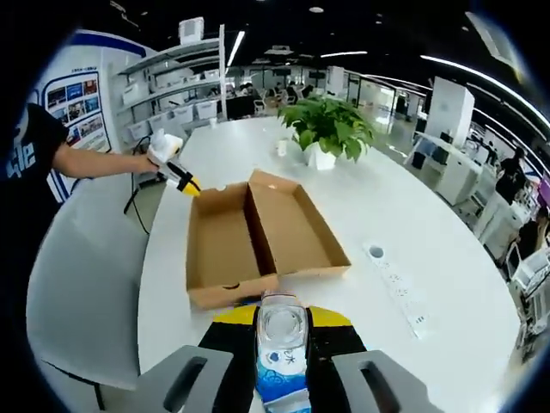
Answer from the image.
Euclidean the soft blue-and-white pack located at (281,366)–the box located at (215,245) (centimeters):
31.2
depth at the box located at (215,245) (centimeters):
42.5
true distance the white power strip located at (397,288) to pixel (164,328) (centimeters):
51.3
measured distance pixel (276,101) to pixel (400,144) (centimeters):
414.8
the white power strip located at (397,288) depth (from camera) (centimeters):
34.2
depth to the soft blue-and-white pack located at (281,366) (centimeters):
21.4
closer: pixel (400,169) or pixel (276,101):
pixel (400,169)
